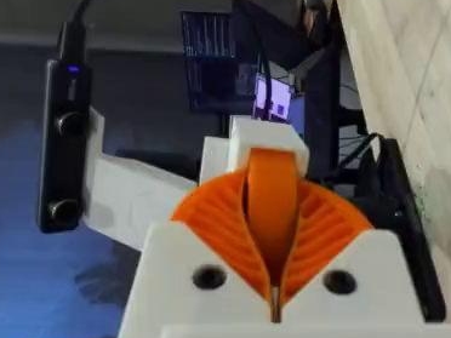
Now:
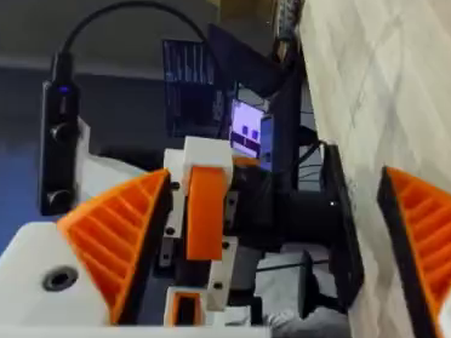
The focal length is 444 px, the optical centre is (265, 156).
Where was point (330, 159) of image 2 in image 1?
[389, 157]
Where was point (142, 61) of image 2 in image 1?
[160, 34]
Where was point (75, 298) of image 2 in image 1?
on the gripper
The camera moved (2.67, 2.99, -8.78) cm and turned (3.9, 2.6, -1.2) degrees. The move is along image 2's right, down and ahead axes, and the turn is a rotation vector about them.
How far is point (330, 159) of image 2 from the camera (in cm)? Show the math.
Match in image 1: (389, 157)
Lens distortion: small
With the camera's turn undone = (389, 157) rotated by (-3.9, -2.6, 1.2) degrees = (367, 189)
Disparity in x = 367 - 330 = 37 px
Pixels from centre = 367 - 265 = 102 px
Depth = (focal length * move right - pixels from centre * move ahead) / disparity = (444 * 2.67 - 102 * (-8.78)) / 37 = (1185.48 - (-895.56)) / 37 = 2081.04 / 37 = 56.2 cm
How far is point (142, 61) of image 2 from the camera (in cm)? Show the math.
Match in image 1: (160, 34)
Lens distortion: small
With the camera's turn undone = (160, 34) rotated by (-3.9, -2.6, 1.2) degrees = (143, 62)
Disparity in x = 143 - 142 = 1 px, too small to triangulate
Estimated depth: about 339.2 cm
